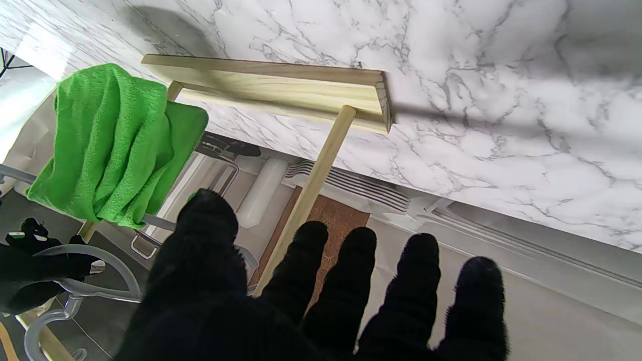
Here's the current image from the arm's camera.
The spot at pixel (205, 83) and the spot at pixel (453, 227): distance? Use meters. about 0.437 meters
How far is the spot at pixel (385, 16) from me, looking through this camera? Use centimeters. about 17.0 centimeters
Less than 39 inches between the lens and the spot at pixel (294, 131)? yes
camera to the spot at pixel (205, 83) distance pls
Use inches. about 13.6 inches
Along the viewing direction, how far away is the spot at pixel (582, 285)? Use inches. about 15.8 inches
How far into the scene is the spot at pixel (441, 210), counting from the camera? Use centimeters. about 46.9 centimeters
